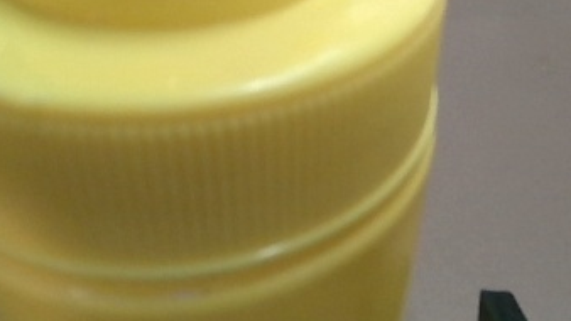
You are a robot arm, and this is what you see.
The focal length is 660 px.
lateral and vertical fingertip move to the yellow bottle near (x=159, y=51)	7 mm left / 72 mm up
